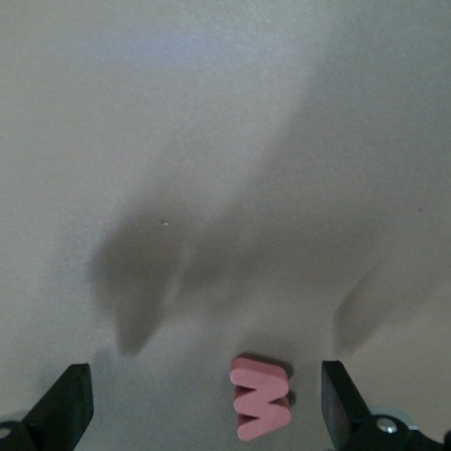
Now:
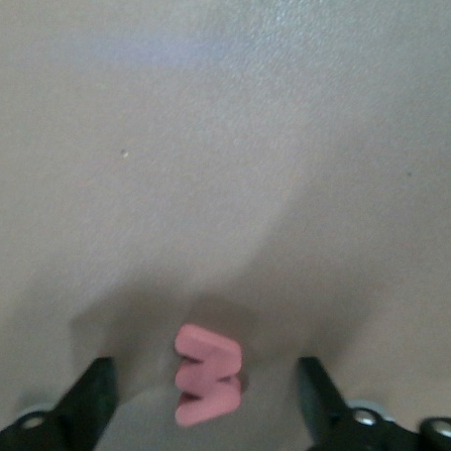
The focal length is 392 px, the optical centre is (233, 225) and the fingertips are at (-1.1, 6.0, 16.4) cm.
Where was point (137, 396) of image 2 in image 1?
[202, 418]
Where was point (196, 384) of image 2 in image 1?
[252, 407]
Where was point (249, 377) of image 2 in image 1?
[295, 395]
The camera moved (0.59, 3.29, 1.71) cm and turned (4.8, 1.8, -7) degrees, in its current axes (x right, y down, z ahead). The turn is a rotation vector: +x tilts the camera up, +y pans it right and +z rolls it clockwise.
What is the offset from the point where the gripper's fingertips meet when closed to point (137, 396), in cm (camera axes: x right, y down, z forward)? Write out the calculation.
In image 1: (202, 418)
Lens distortion: small
With the camera's turn undone = (202, 418) rotated by (-4.8, -1.8, 7) degrees = (161, 455)
Disparity in y = 455 − 396 = 59 px
Pixels from centre = 455 − 225 = 230 px
Depth = (focal length × move down − pixels from centre × move ahead) / disparity = (392 × 3.29 − 230 × 1.71) / 59 = (1289.68 − 393.3) / 59 = 896.38 / 59 = 15.2 cm
Right of the camera = (x − centre x) × depth / focal length = (137 − 233) × 15.2 / 392 = -3.7 cm
Down from the camera = (y − centre y) × depth / focal length = (396 − 225) × 15.2 / 392 = 6.6 cm
Offset = (right, down, depth) − fingertips = (-3.7, 6.6, 15.2) − (-1.1, 6.0, 16.4) = (-2.6, 0.6, -1.2) cm
Is that point where the fingertips would close? maybe
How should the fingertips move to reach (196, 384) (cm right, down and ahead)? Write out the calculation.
In image 1: (252, 407)
Lens distortion: small
With the camera's turn undone = (252, 407) rotated by (-4.8, -1.8, 7) degrees = (215, 449)
Disparity in y = 449 − 384 = 65 px
Pixels from centre = 449 − 225 = 224 px
Depth = (focal length × move down − pixels from centre × move ahead) / disparity = (392 × 3.29 − 224 × 1.71) / 65 = (1289.68 − 383.04) / 65 = 906.64 / 65 = 13.9 cm
Right of the camera = (x − centre x) × depth / focal length = (196 − 233) × 13.9 / 392 = -1.3 cm
Down from the camera = (y − centre y) × depth / focal length = (384 − 225) × 13.9 / 392 = 5.6 cm
Offset = (right, down, depth) − fingertips = (-1.3, 5.6, 13.9) − (-1.1, 6.0, 16.4) = (-0.2, -0.4, -2.5) cm
Is that point where the fingertips would close? yes
